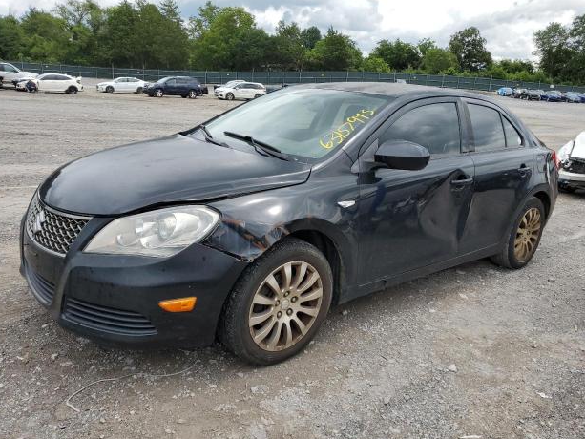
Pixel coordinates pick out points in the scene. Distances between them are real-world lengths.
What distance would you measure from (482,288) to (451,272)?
0.39 m

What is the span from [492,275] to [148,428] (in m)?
3.45

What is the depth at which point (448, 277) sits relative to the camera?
4.69 metres

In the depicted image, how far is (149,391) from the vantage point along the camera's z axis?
2761 millimetres

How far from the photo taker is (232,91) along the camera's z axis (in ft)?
122

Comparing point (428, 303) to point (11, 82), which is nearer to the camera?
point (428, 303)

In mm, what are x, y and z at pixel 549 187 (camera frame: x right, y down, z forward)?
(2419, -301, 4927)

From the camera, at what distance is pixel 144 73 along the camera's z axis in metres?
60.3

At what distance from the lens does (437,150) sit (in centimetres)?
385

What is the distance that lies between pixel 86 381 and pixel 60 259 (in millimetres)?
685

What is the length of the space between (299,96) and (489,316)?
7.31 ft

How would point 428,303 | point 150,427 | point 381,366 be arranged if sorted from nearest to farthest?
point 150,427
point 381,366
point 428,303

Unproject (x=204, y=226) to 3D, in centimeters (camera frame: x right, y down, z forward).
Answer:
(-44, 4, 264)

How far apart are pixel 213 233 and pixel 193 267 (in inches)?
7.8

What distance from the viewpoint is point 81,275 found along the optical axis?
8.40ft

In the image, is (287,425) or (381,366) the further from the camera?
(381,366)

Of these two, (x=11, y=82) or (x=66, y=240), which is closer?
(x=66, y=240)

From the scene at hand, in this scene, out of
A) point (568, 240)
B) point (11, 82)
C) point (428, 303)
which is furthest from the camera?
point (11, 82)

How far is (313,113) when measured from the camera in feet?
12.4

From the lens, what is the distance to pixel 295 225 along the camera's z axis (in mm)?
2894

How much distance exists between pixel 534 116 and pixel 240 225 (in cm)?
3381

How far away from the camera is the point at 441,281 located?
15.1 feet

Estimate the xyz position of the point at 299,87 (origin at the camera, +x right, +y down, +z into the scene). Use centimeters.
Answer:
(6, -110, 436)
